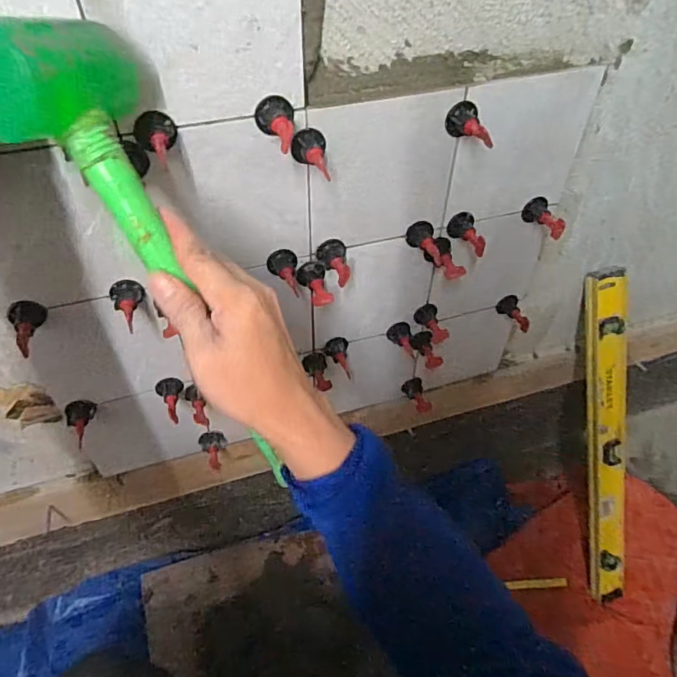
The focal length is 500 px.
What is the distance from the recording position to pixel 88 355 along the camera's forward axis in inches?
20.47

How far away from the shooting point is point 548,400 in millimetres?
1009

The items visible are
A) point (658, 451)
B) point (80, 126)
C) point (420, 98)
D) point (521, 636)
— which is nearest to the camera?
point (80, 126)

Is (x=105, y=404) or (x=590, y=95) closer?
(x=590, y=95)

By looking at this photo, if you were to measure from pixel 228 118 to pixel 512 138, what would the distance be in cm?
28.6

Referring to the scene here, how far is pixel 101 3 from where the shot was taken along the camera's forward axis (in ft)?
1.03

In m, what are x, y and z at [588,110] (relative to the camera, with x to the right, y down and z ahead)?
(0.255, -0.234, 0.519)

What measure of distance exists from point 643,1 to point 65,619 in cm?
119.4

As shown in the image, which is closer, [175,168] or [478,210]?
[175,168]

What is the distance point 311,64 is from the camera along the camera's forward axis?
394 millimetres

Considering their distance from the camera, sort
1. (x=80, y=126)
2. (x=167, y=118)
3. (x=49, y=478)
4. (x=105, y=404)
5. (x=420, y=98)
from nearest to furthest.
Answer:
(x=80, y=126) < (x=167, y=118) < (x=420, y=98) < (x=105, y=404) < (x=49, y=478)

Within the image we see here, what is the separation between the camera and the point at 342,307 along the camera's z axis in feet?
1.95

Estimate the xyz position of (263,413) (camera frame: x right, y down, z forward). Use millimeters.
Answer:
(-47, 46, 309)

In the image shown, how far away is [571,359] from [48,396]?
2.593 feet

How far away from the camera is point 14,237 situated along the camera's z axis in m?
0.40

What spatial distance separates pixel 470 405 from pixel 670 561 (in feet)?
1.77

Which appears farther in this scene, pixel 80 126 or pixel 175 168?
pixel 175 168

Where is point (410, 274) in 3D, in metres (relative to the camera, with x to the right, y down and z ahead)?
(0.084, -0.076, 0.593)

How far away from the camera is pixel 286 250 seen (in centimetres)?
50.8

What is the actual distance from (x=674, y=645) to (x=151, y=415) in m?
0.94

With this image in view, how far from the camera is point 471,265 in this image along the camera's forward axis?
0.61 m

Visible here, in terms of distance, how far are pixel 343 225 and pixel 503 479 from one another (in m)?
0.73

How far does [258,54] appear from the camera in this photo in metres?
0.37
